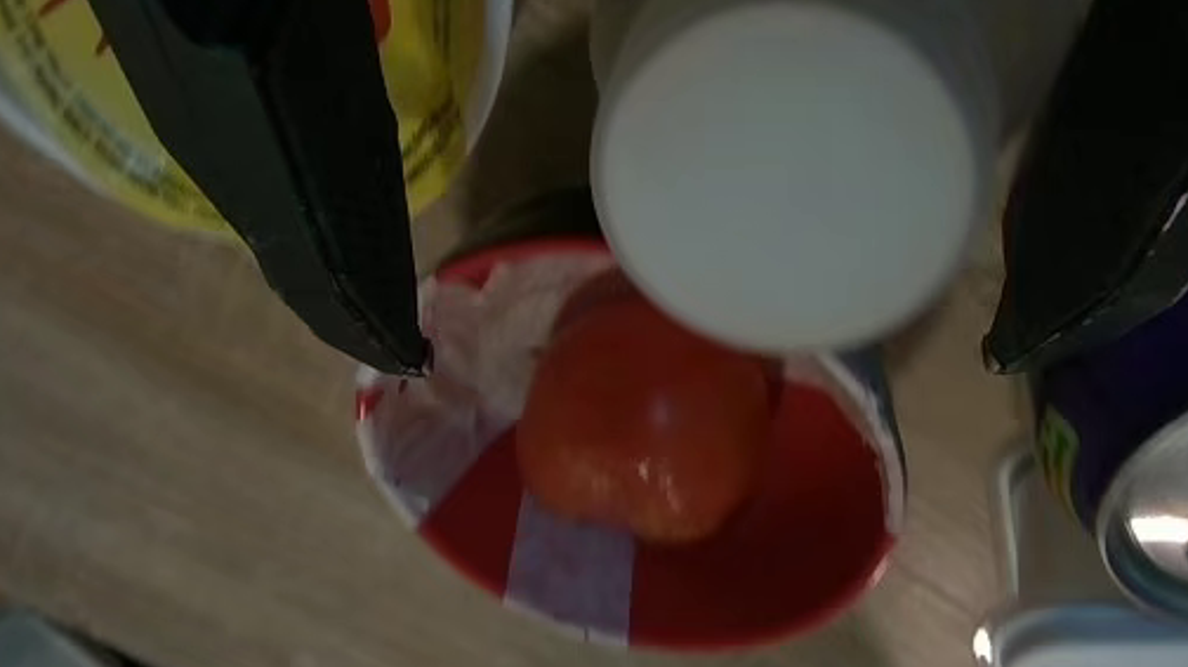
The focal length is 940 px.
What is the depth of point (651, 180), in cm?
9.4
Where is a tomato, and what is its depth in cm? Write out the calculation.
Location: (642, 425)
Opposite edges: (533, 363), (760, 477)
Apparent span = sqrt((760 - 533)^2 + (477 - 363)^2) = 254 px
Physical span ≈ 6.7 cm
Depth = focal length * physical span / apparent span = 940 * 6.7 / 254 = 24.8 cm
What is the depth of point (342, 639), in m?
0.470
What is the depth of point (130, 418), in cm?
37.8
